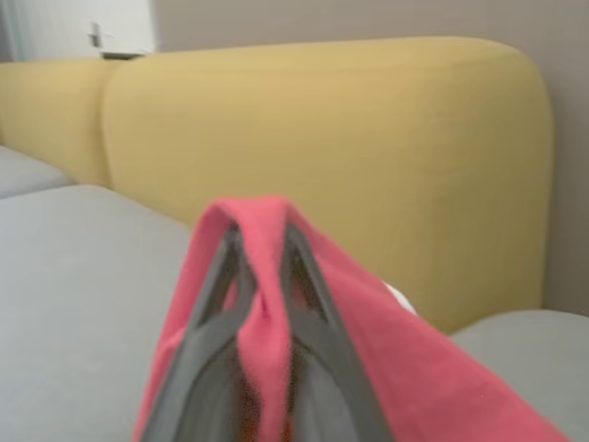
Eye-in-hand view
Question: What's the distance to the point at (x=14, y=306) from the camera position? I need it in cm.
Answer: I'd estimate 76.8 cm.

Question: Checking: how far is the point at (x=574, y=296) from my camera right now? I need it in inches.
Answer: I'd estimate 36.8 in.

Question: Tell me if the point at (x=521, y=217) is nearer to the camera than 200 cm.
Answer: yes

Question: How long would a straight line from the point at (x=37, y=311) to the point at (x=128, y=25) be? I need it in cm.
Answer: Looks like 143.2 cm.

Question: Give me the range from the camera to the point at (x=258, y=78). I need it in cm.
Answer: That's 97.5 cm.

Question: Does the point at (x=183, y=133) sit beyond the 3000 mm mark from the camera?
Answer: no

